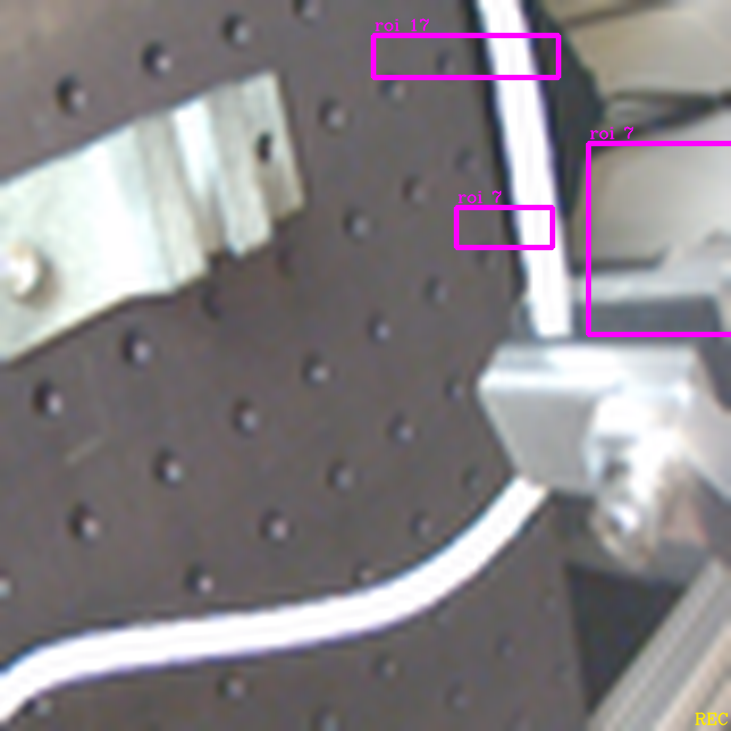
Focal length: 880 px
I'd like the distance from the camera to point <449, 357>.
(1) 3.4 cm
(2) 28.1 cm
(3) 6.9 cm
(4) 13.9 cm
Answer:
(2)
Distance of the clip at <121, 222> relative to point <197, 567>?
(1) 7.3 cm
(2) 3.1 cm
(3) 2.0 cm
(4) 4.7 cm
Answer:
(1)
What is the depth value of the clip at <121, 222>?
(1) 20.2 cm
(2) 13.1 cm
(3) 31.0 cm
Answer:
(1)
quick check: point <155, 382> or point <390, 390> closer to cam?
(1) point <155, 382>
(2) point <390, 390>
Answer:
(1)
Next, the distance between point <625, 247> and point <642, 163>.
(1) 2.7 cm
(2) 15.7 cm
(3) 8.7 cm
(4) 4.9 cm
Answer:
(3)
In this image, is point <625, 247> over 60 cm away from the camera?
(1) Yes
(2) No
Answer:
(1)
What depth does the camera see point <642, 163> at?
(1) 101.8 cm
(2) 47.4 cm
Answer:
(1)
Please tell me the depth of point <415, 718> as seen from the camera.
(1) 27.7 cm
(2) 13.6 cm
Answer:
(1)
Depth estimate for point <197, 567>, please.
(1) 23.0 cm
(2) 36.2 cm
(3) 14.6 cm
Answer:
(1)
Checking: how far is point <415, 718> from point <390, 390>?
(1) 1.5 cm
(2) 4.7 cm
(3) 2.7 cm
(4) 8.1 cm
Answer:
(4)
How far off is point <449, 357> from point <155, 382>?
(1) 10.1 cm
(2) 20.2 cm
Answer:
(1)
